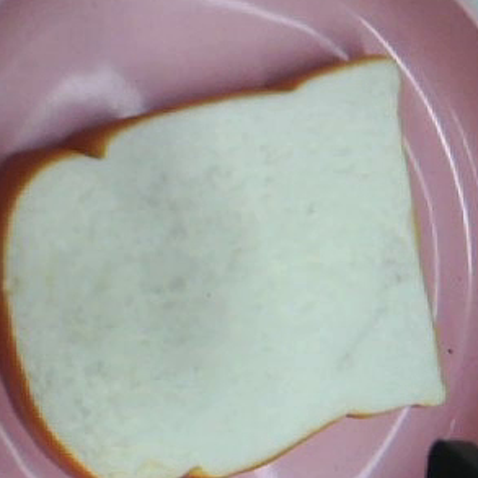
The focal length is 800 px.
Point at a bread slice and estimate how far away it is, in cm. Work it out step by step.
Position in the image: (204, 294)
Edge pixels: (171, 112), (260, 463)
Apparent size = √((260 − 171)² + (463 − 112)²) = 362 px
Physical size ≈ 9.9 cm
Depth = focal length × physical size ÷ apparent size = 800 × 9.9 ÷ 362 = 21.9 cm
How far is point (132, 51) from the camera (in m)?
0.219
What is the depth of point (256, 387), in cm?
22.0
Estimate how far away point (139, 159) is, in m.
0.202
